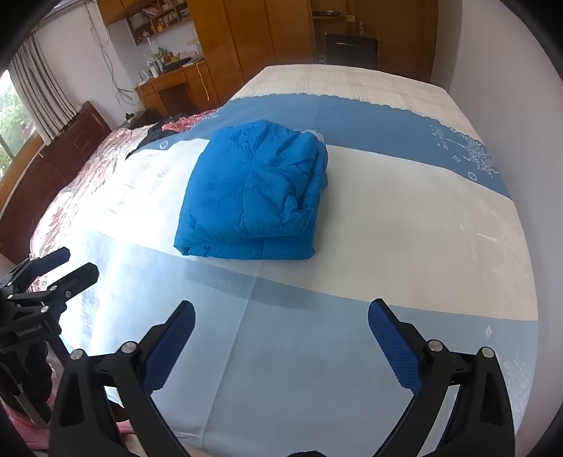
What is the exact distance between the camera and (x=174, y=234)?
0.441 metres

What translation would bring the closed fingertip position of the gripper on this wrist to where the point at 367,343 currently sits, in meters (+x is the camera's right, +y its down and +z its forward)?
(0.128, 0.126, 0.153)

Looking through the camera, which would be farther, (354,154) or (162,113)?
(162,113)

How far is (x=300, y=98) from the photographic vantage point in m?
0.693

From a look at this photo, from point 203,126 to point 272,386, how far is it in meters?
0.785

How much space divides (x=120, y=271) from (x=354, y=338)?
0.526m

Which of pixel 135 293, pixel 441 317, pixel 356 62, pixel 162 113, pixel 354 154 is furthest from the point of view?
pixel 162 113

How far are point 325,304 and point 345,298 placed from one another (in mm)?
34

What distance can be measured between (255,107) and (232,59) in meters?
1.587

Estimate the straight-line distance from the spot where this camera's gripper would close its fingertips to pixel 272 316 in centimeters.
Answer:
21.5

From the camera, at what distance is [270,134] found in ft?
1.377

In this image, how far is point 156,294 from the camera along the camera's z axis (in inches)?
14.74

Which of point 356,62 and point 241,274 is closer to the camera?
point 241,274

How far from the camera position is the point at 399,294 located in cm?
31.9

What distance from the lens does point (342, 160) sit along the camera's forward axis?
48.7cm

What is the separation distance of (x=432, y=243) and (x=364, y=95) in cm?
66.1

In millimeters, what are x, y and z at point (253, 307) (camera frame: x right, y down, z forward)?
(-48, 113, 336)

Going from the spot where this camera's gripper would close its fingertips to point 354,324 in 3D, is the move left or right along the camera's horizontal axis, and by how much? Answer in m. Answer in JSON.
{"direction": "right", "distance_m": 0.110}

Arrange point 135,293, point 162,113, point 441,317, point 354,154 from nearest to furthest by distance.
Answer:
point 441,317 → point 135,293 → point 354,154 → point 162,113

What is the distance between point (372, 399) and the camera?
0.237m

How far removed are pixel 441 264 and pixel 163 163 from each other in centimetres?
79.2

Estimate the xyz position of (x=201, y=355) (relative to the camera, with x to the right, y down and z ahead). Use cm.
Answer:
(-13.5, 19.7, 30.5)

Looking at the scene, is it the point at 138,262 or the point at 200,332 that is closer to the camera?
the point at 200,332

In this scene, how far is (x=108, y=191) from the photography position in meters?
0.586

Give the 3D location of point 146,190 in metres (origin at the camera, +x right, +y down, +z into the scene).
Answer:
(-0.407, -0.142, 0.542)

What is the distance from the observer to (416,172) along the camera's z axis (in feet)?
1.473

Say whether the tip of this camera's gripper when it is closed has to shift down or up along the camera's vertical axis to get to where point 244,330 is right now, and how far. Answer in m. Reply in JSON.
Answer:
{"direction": "down", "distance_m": 0.112}
